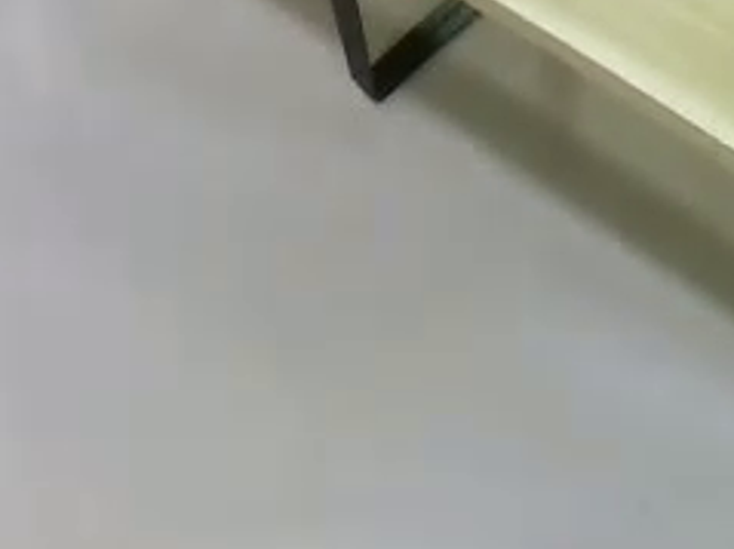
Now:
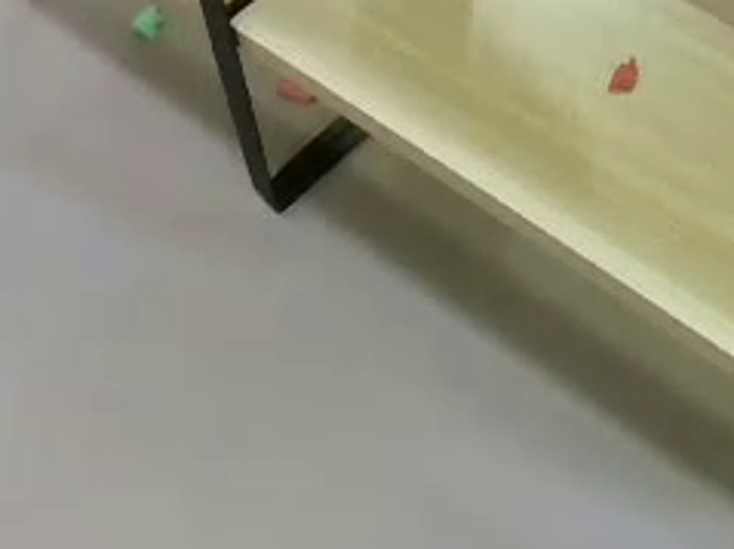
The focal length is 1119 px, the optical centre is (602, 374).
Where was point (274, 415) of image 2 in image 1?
[379, 302]
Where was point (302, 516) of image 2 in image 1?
[409, 403]
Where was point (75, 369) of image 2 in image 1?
[172, 260]
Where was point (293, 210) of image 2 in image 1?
[391, 101]
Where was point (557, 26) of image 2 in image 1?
out of view
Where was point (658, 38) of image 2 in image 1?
out of view
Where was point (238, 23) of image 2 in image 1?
out of view
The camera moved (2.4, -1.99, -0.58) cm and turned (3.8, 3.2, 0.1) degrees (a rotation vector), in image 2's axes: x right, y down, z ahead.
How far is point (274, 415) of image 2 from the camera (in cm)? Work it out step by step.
In image 1: (379, 302)
Lens distortion: too large to triangulate
Depth by eye ≈ 54.8 cm
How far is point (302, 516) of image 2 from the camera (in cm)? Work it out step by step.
In image 1: (409, 403)
Lens distortion: too large to triangulate
Depth by eye ≈ 52.7 cm
